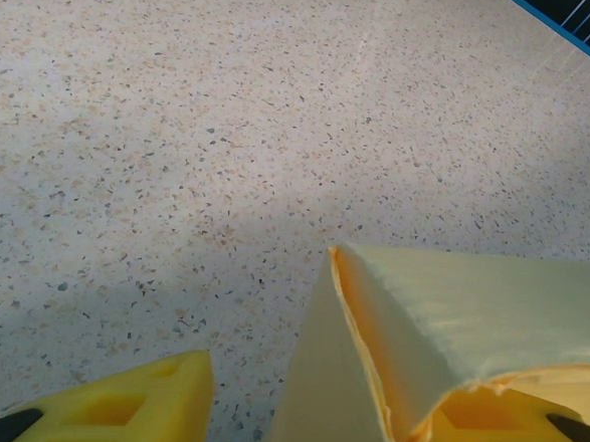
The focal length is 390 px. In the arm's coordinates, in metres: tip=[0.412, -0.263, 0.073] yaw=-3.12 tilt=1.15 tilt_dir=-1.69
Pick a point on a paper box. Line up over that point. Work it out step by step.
Paper box: pixel (408, 326)
Going straight down, the gripper lands at: (243, 421)
Offset right in the image ≈ 0.010 m
Offset up in the image ≈ -0.002 m
Image right, in the arm's axes = (cos(yaw), sin(yaw)) = (cos(-3.12), sin(-3.12)) = (-1.000, -0.022)
Image up, in the arm's axes = (-sin(yaw), cos(yaw)) = (0.022, -1.000)
Move = offset right × image right + offset up × image up = 0.010 × (-1.000, -0.022) + (-0.002) × (0.022, -1.000) = (-0.010, 0.002) m
New position = tip + move = (0.412, -0.263) + (-0.010, 0.002) = (0.402, -0.261) m
Distance to move = √((-0.010)² + 0.002²) = 0.010 m
Lined up already (within 0.02 m)? 0.010 < 0.02, so yes
